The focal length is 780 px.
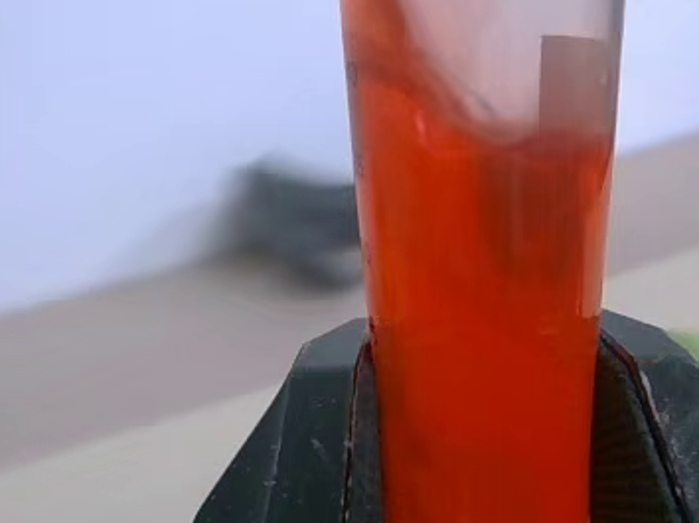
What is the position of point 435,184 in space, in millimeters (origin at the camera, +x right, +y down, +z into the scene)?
(7, -7, 68)

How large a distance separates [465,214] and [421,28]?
0.052 feet

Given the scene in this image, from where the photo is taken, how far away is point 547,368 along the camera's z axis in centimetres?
7.2

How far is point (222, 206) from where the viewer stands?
59.3 centimetres

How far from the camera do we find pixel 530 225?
6.7 cm

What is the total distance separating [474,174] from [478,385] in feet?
0.07

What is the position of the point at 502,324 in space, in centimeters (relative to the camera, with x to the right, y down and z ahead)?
(1.4, 0.6, 7.0)

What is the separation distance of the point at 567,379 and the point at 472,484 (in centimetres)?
1.4

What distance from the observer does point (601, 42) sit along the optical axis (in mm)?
65

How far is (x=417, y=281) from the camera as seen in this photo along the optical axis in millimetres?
72

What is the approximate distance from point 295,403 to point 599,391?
31 mm

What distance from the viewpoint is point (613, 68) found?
68mm

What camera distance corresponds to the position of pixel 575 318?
0.236ft

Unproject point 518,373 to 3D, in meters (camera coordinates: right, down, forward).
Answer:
(0.016, 0.011, 0.072)

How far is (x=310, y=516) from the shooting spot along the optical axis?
0.06m

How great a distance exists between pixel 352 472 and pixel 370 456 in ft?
0.03

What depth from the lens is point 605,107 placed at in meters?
0.07
